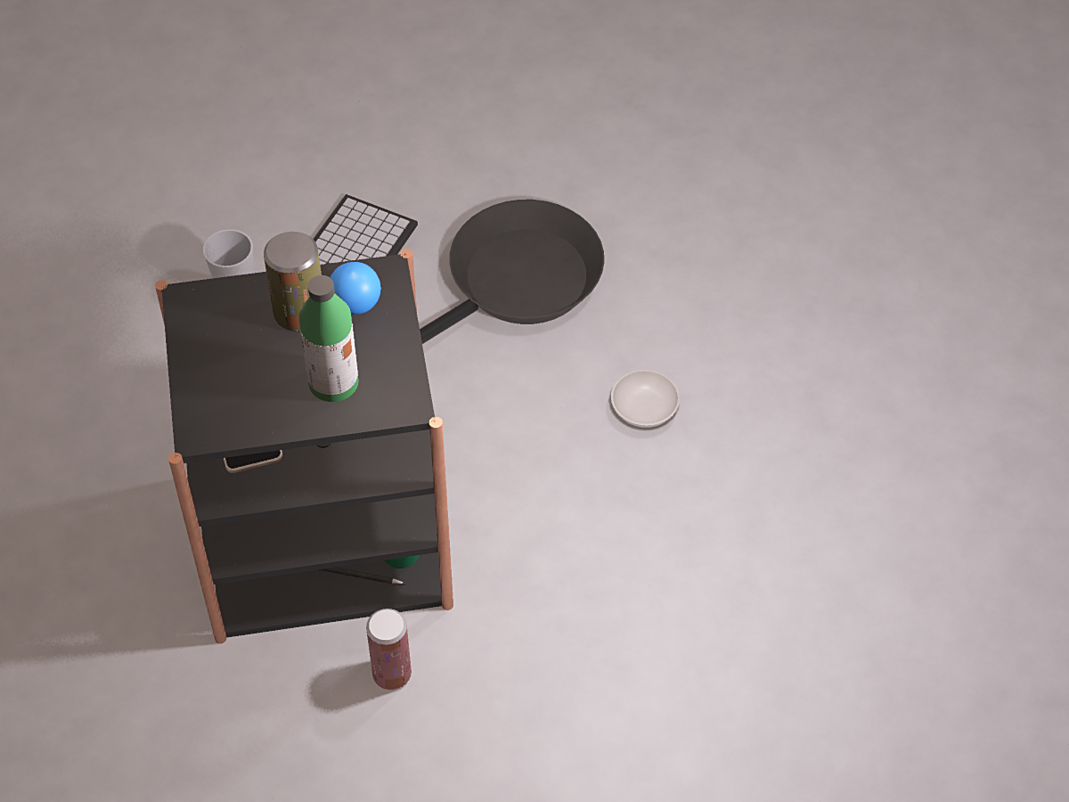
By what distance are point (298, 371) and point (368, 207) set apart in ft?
2.522

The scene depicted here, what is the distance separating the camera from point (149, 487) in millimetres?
2904

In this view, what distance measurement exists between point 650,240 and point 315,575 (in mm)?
794

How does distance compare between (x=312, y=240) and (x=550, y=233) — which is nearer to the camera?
(x=312, y=240)

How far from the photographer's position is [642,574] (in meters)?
2.821

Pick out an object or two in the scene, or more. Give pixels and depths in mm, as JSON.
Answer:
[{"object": "bowl", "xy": [645, 397], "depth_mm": 2996}]

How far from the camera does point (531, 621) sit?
2776mm

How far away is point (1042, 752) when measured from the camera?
104.75 inches

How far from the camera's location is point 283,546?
2664 millimetres

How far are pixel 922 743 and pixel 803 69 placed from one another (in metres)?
1.258

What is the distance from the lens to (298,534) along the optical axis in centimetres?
267.5

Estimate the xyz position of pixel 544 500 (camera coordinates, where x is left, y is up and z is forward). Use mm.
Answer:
(-15, -143, 2893)

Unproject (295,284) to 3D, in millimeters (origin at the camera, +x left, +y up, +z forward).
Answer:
(290, 141, 2438)

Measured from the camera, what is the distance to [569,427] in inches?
116.88

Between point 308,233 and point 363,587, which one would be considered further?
point 308,233

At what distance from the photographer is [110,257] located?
315.9 centimetres

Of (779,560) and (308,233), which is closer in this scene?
(779,560)

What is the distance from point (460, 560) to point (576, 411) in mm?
309
